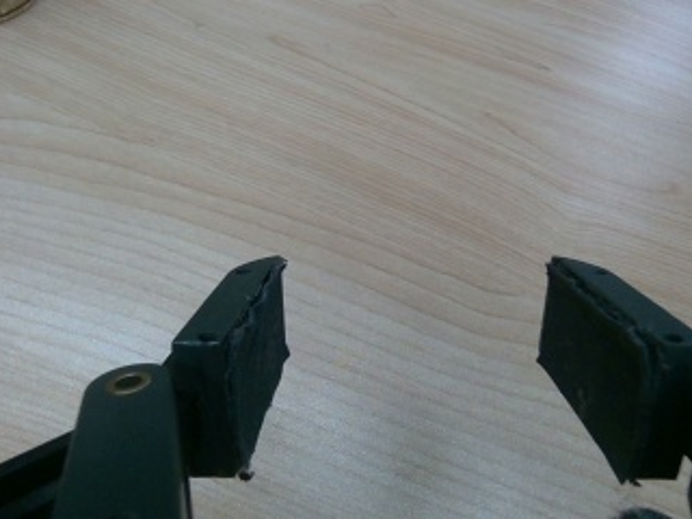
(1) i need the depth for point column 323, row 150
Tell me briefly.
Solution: Depth: 20.4 centimetres.
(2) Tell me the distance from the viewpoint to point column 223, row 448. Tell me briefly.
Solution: Around 7.3 centimetres.
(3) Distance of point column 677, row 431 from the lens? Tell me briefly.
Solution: Point column 677, row 431 sits about 6.7 centimetres away.
